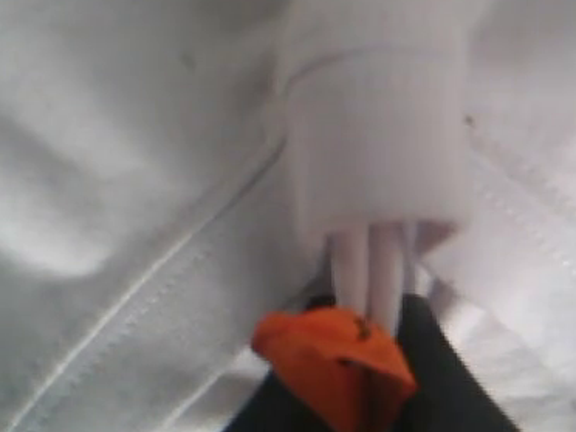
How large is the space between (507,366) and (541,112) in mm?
39

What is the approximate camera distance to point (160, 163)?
0.110m

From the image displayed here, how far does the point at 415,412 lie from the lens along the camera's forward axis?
86 mm

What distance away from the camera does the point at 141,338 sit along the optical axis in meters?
0.116

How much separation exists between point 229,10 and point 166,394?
57 mm

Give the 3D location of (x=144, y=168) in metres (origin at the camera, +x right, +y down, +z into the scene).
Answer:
(-0.020, -0.007, 0.111)

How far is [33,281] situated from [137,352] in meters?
0.018

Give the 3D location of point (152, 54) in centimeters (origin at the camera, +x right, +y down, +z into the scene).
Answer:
(-1.9, -2.2, 10.6)

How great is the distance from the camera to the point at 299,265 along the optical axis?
114mm

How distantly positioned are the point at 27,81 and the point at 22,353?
40 mm

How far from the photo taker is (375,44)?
10.2 centimetres

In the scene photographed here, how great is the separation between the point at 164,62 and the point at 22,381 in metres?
0.051

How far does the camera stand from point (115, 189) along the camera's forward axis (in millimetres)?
111

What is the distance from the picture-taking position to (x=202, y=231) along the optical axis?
113 mm

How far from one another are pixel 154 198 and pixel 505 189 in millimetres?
51

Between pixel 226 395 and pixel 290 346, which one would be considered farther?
pixel 226 395

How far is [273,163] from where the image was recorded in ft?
0.365

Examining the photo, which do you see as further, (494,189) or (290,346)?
(494,189)

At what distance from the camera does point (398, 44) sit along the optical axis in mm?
102

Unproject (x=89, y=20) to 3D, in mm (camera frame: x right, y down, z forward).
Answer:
(-27, -27, 106)
